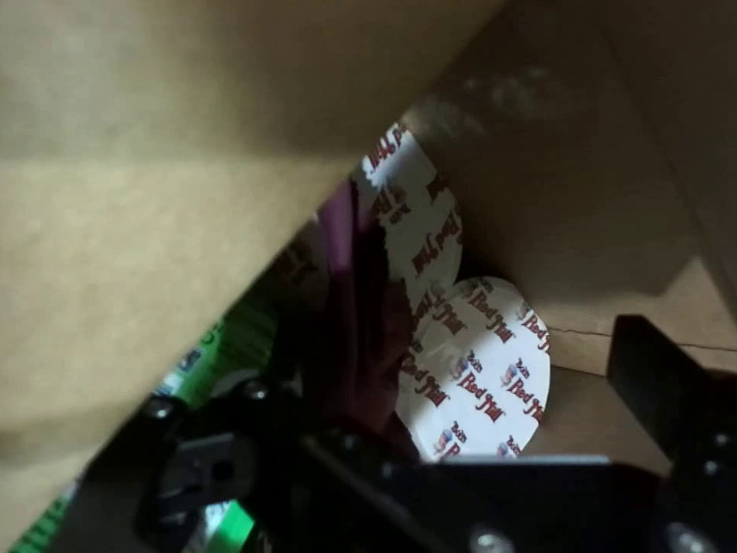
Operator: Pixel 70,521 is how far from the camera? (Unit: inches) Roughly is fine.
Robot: Around 3 inches.
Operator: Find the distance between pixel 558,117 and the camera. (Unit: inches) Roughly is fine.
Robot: I'd say 7 inches.
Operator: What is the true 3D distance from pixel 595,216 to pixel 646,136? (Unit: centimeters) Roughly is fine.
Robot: About 4 centimeters apart.
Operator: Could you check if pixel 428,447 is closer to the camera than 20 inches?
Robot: yes
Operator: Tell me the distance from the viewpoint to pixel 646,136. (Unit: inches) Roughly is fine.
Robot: 6 inches, roughly.
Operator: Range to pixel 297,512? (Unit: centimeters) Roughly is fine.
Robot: Roughly 10 centimeters.
